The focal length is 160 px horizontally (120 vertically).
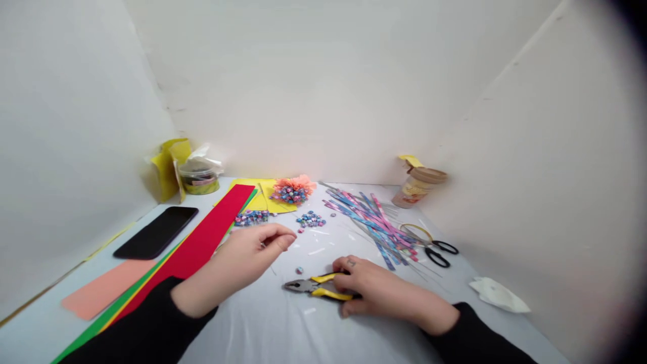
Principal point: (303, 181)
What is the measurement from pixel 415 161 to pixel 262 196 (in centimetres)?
51.1

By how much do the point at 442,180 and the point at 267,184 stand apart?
52.9 centimetres

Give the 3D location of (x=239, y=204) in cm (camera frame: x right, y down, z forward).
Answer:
(-17.9, 8.4, 44.4)

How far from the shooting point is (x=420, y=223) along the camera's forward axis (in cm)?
47.5

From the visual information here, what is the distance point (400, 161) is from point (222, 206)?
1.965ft

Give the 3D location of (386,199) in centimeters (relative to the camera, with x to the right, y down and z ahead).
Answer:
(30.3, 8.2, 57.4)

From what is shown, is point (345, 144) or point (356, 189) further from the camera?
point (345, 144)

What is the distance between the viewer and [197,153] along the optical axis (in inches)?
19.26

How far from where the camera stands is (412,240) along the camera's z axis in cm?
39.5

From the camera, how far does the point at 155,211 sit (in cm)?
40.6

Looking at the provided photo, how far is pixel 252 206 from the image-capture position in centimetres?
44.9

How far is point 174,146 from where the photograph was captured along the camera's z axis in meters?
0.41

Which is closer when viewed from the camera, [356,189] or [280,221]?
[280,221]

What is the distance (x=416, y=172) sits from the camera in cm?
46.4

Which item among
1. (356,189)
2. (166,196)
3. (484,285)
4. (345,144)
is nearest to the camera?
(484,285)

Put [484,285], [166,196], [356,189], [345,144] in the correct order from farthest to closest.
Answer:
[345,144] → [356,189] → [166,196] → [484,285]

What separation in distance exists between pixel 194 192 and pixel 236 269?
41.7cm

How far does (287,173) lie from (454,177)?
58.3cm

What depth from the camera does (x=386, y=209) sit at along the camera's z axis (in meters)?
0.53

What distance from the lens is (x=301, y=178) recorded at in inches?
21.21

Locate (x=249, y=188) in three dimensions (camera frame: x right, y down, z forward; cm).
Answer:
(-17.6, 2.7, 52.2)

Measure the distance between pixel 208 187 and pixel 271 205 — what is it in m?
0.21

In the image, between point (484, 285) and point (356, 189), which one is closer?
point (484, 285)
